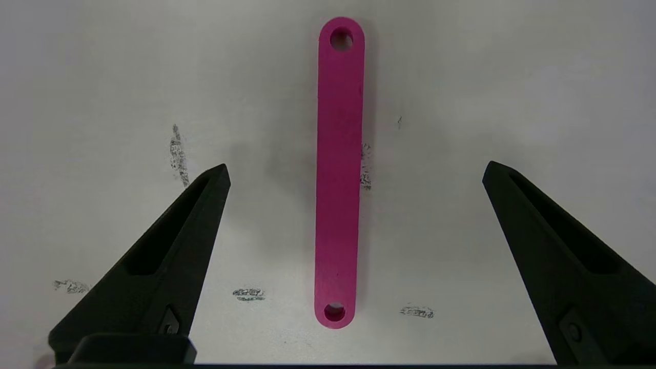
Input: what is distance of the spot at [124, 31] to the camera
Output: 13.5 cm
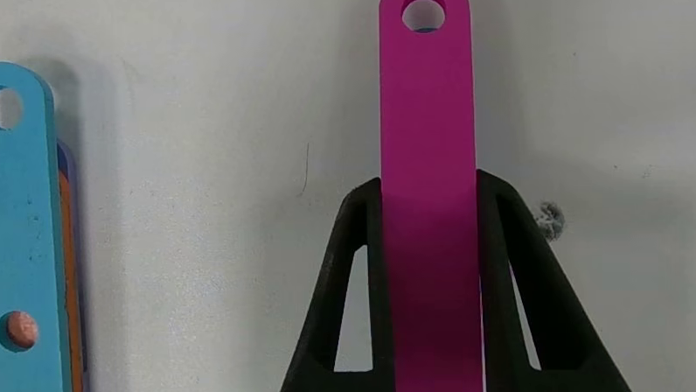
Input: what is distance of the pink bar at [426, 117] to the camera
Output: 12.0 cm
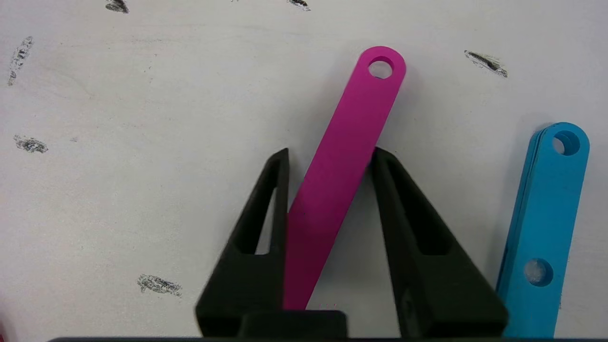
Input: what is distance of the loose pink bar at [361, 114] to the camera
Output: 12.0 cm
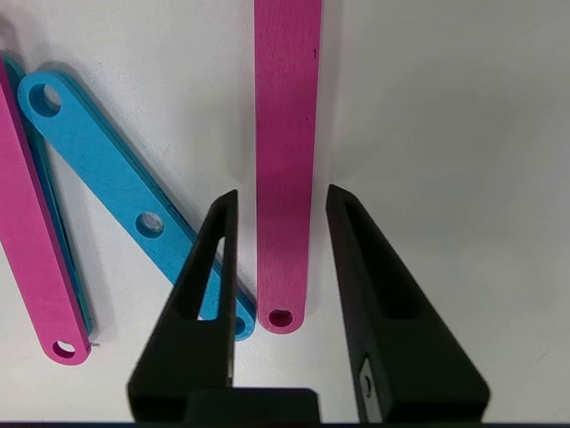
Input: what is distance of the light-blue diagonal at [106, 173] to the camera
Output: 12.2 cm
